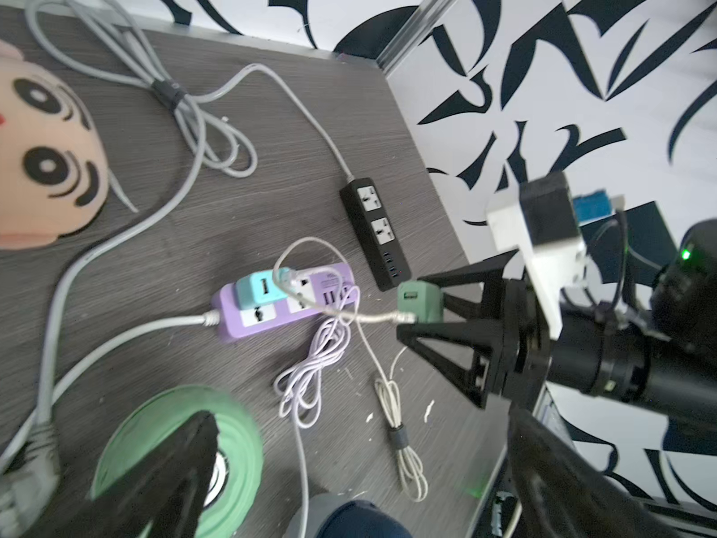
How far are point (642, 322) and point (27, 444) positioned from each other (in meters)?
0.402

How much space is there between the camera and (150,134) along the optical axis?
29.9cm

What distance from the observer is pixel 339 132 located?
1.618 feet

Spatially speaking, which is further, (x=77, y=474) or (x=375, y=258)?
(x=375, y=258)

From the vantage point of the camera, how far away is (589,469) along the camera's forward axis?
0.234 ft

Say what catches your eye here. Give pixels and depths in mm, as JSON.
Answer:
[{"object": "mint grinder", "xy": [243, 450], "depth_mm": 182}, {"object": "plush doll", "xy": [6, 140], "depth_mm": 167}, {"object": "green plug adapter", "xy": [420, 300], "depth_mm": 237}, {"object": "black power strip", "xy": [377, 233], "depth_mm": 438}]

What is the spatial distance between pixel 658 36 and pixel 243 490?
27.19 inches

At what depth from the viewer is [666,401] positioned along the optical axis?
188 mm

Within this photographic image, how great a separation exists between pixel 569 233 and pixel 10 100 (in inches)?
12.95

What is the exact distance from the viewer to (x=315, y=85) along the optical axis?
1.600 feet

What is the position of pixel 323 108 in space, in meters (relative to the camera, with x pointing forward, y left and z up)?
(0.483, 0.058, 0.246)

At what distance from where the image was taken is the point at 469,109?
1.978 feet

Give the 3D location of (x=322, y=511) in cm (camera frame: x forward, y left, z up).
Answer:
(27.5, 3.2, -20.2)

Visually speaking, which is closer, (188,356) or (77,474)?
(77,474)

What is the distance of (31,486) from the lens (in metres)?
0.180

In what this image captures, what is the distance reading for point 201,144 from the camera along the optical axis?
303mm

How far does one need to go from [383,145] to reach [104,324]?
1.582 feet

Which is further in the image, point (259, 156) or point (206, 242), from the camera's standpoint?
point (259, 156)
